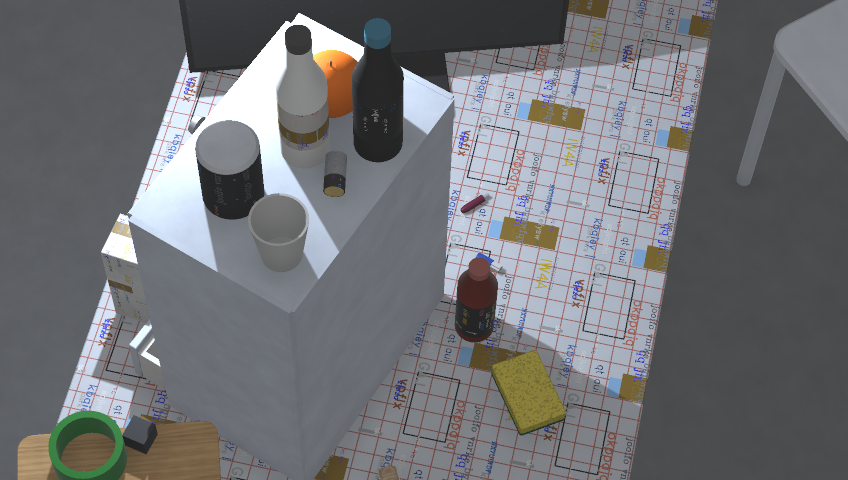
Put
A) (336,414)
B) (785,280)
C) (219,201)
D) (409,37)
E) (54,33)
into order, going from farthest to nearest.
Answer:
(54,33), (785,280), (409,37), (336,414), (219,201)

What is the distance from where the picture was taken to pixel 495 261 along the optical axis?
2885mm

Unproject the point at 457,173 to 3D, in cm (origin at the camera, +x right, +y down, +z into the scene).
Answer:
(5.1, -10.1, 297.0)

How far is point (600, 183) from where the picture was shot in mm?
2966

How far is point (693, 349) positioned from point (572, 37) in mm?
790

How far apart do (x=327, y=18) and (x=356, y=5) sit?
50 millimetres

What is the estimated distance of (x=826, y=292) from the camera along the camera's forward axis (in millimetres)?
3696

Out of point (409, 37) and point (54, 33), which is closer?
point (409, 37)

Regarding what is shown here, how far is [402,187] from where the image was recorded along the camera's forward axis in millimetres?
2407

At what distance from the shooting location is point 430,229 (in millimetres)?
2618

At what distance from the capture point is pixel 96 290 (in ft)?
12.04

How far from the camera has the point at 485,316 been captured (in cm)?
276.4

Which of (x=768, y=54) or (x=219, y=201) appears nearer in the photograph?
(x=219, y=201)

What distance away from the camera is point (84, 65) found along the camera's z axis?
12.875 feet

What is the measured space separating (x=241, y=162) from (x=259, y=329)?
9.01 inches

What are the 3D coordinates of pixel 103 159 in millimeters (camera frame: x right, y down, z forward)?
(-623, -156, 3815)

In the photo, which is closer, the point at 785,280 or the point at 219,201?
the point at 219,201

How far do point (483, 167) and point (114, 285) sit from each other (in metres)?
0.59

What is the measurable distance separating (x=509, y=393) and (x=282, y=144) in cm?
60.3

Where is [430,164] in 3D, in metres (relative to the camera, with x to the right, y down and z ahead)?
(0.008, -0.095, 2.466)

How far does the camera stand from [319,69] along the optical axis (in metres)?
2.24

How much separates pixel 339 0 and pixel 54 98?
3.976 feet

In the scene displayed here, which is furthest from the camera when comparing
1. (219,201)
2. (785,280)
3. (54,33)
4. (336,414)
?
(54,33)
